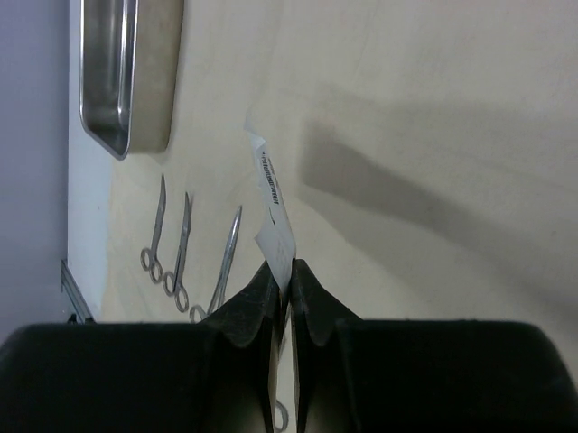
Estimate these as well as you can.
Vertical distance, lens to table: 172 mm
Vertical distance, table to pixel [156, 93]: 18 mm
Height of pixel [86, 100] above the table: 38 mm
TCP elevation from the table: 73 mm
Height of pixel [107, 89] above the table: 15 mm
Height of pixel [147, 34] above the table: 32 mm
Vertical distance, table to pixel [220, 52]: 0 mm
